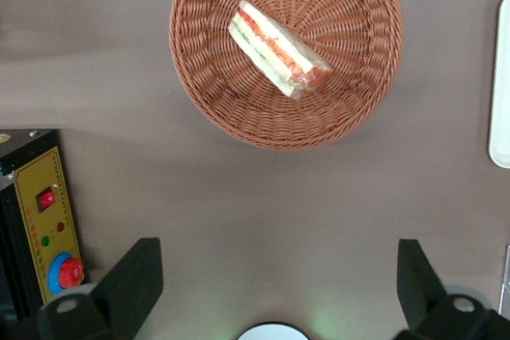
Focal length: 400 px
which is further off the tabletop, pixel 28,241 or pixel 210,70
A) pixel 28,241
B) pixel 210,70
A
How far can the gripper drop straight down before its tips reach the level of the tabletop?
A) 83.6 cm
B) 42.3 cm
B
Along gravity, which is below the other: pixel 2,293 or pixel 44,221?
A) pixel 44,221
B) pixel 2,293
A
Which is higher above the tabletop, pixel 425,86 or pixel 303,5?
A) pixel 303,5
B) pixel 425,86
A
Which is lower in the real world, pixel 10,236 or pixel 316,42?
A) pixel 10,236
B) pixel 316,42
B
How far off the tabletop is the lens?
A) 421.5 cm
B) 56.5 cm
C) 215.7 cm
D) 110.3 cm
B
